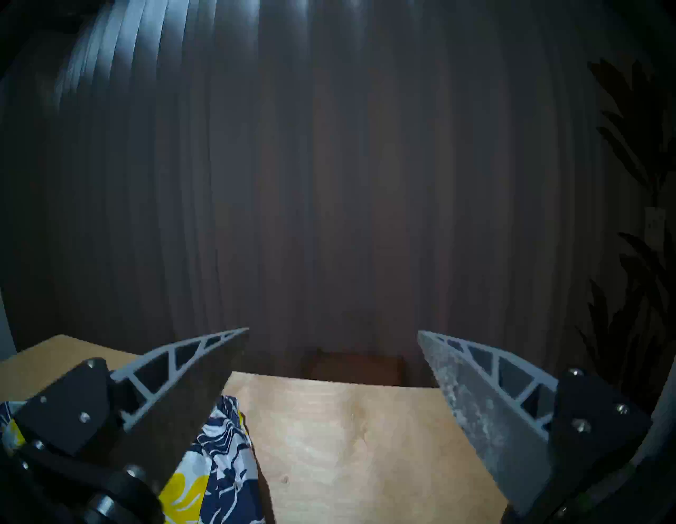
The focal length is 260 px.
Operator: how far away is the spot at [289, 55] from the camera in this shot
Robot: 96.2 centimeters.
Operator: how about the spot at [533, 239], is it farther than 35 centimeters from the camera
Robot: Yes.
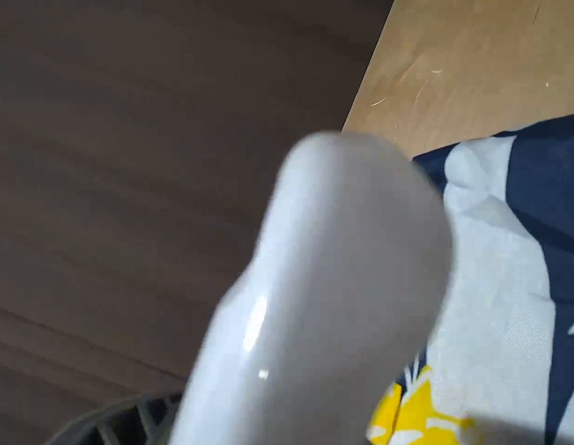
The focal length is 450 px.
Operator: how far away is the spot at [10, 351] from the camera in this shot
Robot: 111.0 centimeters.
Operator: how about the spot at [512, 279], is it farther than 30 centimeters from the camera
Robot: No.
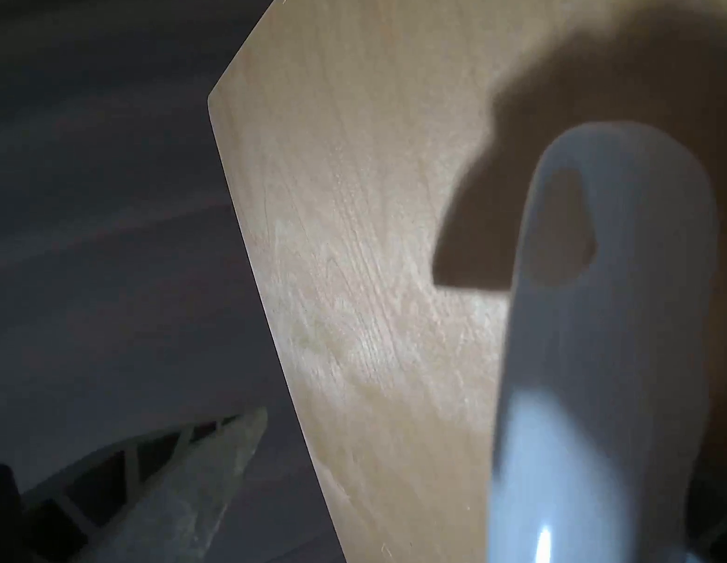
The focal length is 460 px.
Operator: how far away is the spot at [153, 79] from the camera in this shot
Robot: 86.2 centimeters.
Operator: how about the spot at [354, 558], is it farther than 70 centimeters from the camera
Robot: No.
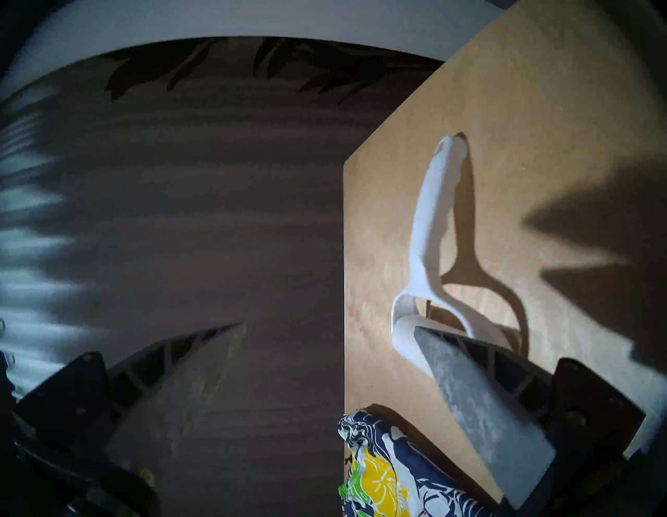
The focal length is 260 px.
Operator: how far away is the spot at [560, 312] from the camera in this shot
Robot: 11.8 centimeters.
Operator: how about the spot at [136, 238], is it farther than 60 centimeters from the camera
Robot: Yes.
